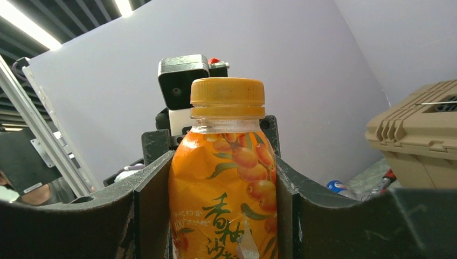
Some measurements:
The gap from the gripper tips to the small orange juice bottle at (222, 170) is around 4.8cm.
